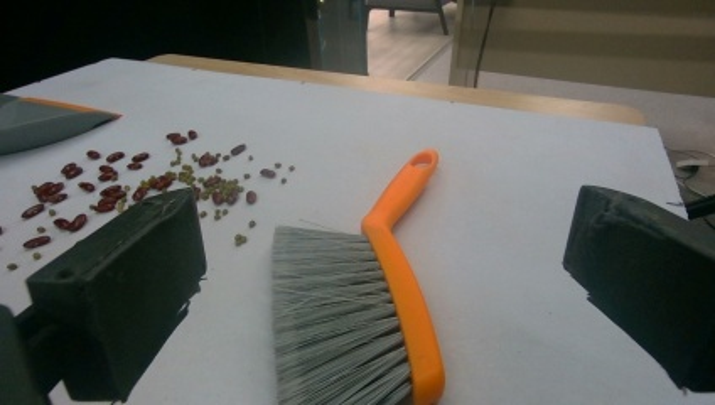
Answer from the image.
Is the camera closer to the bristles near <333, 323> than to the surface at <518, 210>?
yep

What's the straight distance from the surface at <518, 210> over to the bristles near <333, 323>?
16.0 centimeters

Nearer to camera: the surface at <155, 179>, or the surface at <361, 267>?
the surface at <361, 267>

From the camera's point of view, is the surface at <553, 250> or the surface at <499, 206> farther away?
the surface at <499, 206>

